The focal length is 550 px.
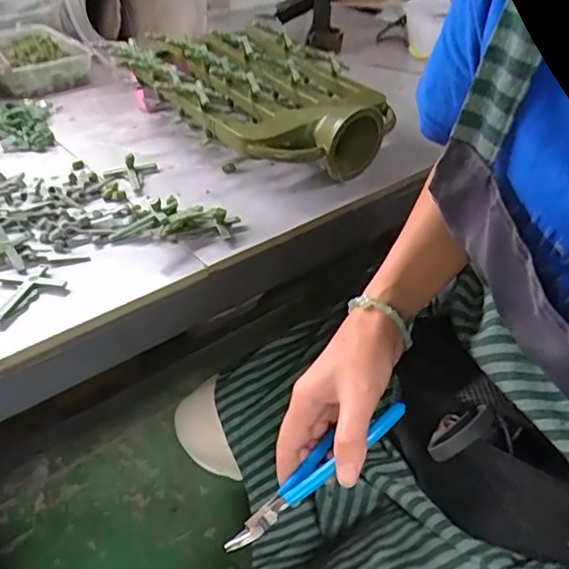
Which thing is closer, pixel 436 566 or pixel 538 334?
pixel 538 334

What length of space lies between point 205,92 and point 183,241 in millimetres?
191

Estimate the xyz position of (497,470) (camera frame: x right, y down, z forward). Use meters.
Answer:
(0.152, 0.133, 0.391)

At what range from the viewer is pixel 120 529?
1.038 m

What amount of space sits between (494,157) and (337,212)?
261 mm

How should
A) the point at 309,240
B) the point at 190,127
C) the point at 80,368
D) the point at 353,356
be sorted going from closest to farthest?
1. the point at 353,356
2. the point at 80,368
3. the point at 309,240
4. the point at 190,127

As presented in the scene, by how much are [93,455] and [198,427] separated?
57.7cm

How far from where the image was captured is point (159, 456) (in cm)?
119.9

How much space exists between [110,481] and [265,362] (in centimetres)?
66.7

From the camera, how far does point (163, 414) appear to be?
1.278m

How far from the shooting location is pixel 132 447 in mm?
1221

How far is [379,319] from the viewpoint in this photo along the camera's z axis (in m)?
0.405

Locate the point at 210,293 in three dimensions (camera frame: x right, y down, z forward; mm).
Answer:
(-67, 8, 497)

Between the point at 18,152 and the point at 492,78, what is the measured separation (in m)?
0.600

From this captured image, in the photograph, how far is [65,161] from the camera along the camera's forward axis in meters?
0.695

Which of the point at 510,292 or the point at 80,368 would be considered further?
the point at 80,368

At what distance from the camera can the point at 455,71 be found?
40.0cm

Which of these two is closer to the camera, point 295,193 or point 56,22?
point 295,193

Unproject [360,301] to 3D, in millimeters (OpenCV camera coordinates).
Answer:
(59, 13, 422)

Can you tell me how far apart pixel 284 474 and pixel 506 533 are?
176mm

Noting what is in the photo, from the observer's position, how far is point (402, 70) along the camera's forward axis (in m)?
1.014

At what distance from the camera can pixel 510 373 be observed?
15.33 inches

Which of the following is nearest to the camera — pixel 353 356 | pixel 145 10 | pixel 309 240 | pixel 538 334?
pixel 538 334
